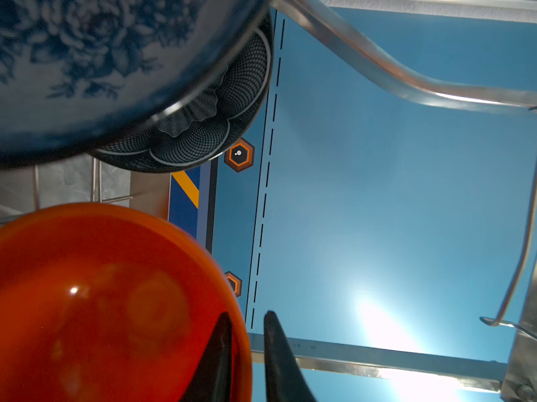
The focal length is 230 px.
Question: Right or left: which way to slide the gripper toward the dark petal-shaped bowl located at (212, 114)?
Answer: left

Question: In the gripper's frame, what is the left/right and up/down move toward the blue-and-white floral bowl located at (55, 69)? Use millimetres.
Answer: left: 61, then up: 89

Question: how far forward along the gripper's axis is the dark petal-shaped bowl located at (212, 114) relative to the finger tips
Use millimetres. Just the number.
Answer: 90

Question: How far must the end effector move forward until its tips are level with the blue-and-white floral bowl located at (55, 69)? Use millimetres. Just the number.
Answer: 16

